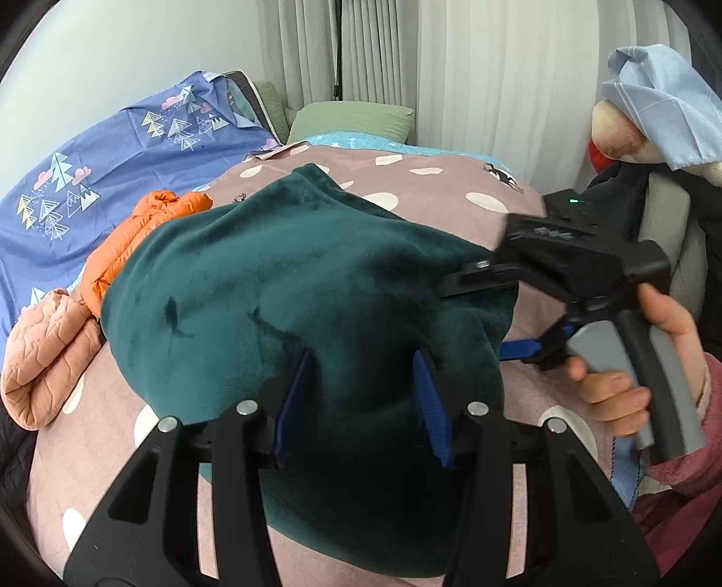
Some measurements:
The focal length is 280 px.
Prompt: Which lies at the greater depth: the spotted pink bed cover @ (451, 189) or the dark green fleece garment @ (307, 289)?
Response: the spotted pink bed cover

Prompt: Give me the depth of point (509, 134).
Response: 748 mm

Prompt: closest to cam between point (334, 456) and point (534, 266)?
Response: point (334, 456)

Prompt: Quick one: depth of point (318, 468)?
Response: 93 mm

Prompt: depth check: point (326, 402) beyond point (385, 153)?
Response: no

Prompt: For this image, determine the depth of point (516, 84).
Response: 612 mm

